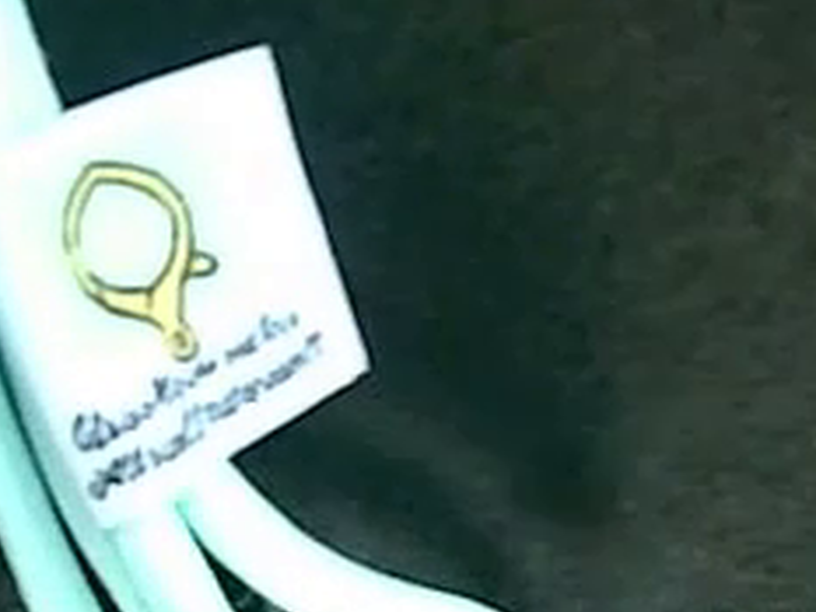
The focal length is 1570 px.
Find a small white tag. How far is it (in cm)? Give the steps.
Location: (152, 253)
Edges: (103, 101), (222, 459)
Apparent size = √((222 − 103)² + (459 − 101)²) = 377 px
Actual size ≈ 2.9 cm
Distance from the camera = focal length × actual size ÷ apparent size = 1570 × 2.9 ÷ 377 = 12.1 cm
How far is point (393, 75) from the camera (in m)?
0.131
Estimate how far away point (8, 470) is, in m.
0.126
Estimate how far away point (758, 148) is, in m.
0.138
